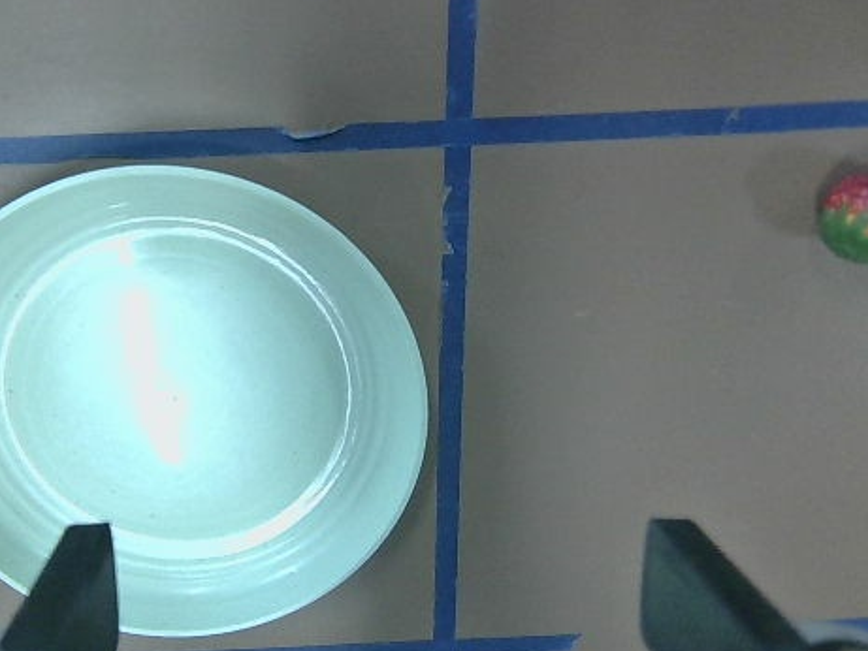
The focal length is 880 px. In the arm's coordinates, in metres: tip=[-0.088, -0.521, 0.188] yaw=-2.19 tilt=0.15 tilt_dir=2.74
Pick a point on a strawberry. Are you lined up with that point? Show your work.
Strawberry: pixel (861, 207)
Where the gripper would land: (339, 271)
Gap right in the image ≈ 0.184 m
Gap up in the image ≈ 0.022 m
Image right, in the arm's axes = (cos(yaw), sin(yaw)) = (cos(-2.19), sin(-2.19)) = (-0.580, -0.814)
Image up, in the arm's axes = (-sin(yaw), cos(yaw)) = (0.814, -0.580)
Move = gap right * image right + gap up * image up = 0.184 * (-0.580, -0.814) + 0.022 * (0.814, -0.580) = (-0.089, -0.163) m
Goal = tip + move = (-0.088, -0.521) + (-0.089, -0.163) = (-0.177, -0.684) m
Length of the move = sqrt((-0.089)^2 + (-0.163)^2) = 0.186 m
Lined up (within 0.02 m)? 0.186 >= 0.02, so no
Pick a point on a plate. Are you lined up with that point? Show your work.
Plate: pixel (155, 350)
Where the gripper would land: (339, 271)
Gap right in the image ≈ -0.071 m
Gap up in the image ≈ -0.035 m
Image right, in the arm's axes = (cos(yaw), sin(yaw)) = (cos(-2.19), sin(-2.19)) = (-0.580, -0.814)
Image up, in the arm's axes = (-sin(yaw), cos(yaw)) = (0.814, -0.580)
Move = gap right * image right + gap up * image up = -0.071 * (-0.580, -0.814) + (-0.035) * (0.814, -0.580) = (0.013, 0.078) m
Goal = tip + move = (-0.088, -0.521) + (0.013, 0.078) = (-0.075, -0.443) m
Length of the move = sqrt(0.013^2 + 0.078^2) = 0.079 m
Lined up (within 0.02 m)? 0.079 >= 0.02, so no
